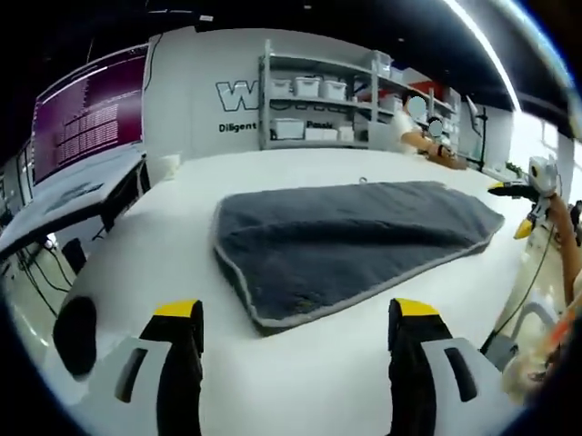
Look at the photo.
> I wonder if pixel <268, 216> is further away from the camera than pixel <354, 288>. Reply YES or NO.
YES
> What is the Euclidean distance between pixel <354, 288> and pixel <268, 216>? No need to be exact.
0.18 m
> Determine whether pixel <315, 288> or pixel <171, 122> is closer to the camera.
pixel <315, 288>
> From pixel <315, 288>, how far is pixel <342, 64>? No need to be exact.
2.74 m
